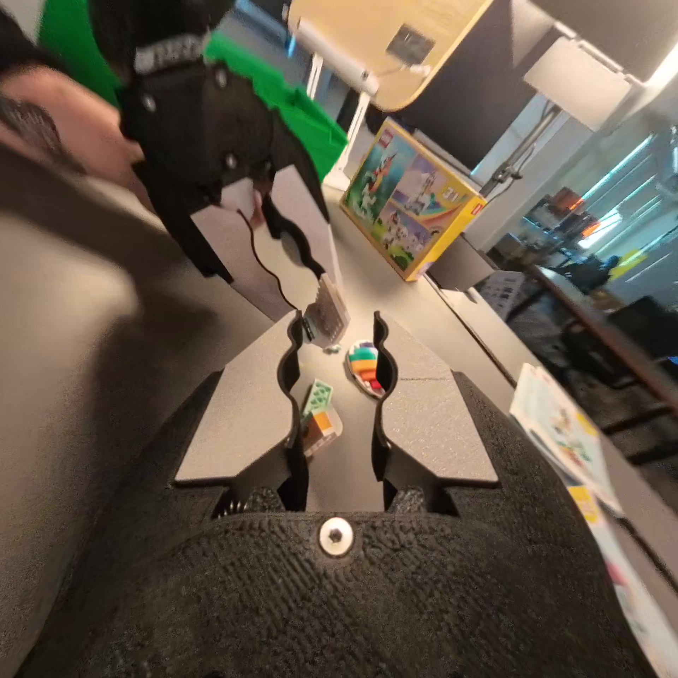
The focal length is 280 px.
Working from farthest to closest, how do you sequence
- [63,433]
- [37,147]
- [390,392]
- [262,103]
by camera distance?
[37,147], [262,103], [63,433], [390,392]

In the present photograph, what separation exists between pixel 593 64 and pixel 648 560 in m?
0.771

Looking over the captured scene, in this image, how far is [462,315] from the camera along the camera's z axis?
0.470 metres

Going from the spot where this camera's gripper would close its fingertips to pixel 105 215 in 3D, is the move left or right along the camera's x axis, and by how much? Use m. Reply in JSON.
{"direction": "left", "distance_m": 0.180}

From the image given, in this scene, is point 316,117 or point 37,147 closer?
point 37,147

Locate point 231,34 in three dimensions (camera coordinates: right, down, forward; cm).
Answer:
(-76.6, -217.0, 202.7)

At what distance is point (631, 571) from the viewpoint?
269mm

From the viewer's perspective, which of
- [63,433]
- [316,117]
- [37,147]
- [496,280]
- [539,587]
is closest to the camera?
[539,587]

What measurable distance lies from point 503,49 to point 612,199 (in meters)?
4.720

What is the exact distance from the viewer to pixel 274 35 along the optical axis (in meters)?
2.145

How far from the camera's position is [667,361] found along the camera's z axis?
4.168m

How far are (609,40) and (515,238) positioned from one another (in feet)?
18.200

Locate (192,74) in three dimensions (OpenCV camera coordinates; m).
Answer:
(-0.075, -0.136, 0.146)

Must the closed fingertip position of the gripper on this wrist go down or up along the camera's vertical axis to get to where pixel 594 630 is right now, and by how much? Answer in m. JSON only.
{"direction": "down", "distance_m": 0.057}

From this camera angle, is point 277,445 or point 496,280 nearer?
point 277,445

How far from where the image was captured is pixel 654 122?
389.8cm

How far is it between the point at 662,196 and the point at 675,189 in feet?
0.465

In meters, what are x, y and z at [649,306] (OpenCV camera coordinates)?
(2.498, -0.263, 2.288)

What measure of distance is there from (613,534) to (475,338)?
0.260 metres

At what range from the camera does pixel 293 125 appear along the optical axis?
1.067 ft

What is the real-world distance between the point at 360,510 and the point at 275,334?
0.129 metres

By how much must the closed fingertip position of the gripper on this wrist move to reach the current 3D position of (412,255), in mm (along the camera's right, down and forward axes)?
(109, -110, 266)

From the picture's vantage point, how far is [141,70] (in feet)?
0.436

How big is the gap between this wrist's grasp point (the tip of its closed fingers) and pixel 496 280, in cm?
252.7

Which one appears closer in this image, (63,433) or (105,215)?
(63,433)

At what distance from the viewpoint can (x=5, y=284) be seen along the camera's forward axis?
0.504 feet

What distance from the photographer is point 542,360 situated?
2.575 metres
